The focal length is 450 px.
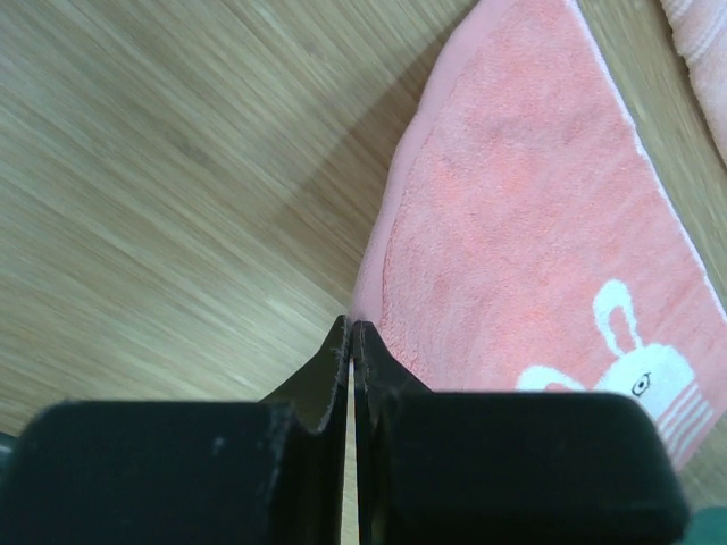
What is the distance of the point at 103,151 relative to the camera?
17.8 centimetres

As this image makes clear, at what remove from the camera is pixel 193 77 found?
0.596ft

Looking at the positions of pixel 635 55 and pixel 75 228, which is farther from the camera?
pixel 635 55

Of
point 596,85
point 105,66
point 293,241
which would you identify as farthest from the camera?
point 596,85

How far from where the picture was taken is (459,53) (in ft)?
0.720

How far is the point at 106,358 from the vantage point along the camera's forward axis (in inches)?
8.03

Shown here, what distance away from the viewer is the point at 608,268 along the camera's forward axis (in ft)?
1.018

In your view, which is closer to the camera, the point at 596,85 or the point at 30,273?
the point at 30,273

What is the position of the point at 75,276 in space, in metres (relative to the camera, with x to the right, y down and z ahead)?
(-0.124, 0.001, 0.189)

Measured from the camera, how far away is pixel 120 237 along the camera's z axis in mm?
191

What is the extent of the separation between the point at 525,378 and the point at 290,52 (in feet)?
0.840

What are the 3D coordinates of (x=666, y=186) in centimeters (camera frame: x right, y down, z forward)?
(21.1, -6.2, 30.8)

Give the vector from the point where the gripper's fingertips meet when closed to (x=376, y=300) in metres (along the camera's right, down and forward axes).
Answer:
(0.010, -0.004, 0.098)

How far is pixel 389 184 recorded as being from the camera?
22.9 cm

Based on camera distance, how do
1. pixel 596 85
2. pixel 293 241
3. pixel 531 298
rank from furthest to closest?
1. pixel 531 298
2. pixel 596 85
3. pixel 293 241

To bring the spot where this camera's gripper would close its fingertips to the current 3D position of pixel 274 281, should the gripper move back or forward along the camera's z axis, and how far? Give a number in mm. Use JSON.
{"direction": "forward", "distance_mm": 74}

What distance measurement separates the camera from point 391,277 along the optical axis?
0.246 metres

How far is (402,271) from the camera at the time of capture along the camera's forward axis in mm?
247

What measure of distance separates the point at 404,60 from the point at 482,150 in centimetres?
6.3

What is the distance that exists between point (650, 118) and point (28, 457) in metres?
0.344

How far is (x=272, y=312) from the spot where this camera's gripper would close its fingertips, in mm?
90

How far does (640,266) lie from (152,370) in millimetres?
326

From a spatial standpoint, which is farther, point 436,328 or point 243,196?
point 436,328

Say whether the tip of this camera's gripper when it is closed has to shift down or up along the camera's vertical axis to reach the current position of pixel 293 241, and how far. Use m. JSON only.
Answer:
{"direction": "up", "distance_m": 0.035}

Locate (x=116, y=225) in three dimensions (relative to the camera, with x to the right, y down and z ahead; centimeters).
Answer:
(-10.5, -2.1, 18.8)

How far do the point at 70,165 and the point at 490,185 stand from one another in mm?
201

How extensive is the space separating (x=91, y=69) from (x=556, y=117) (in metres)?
0.229
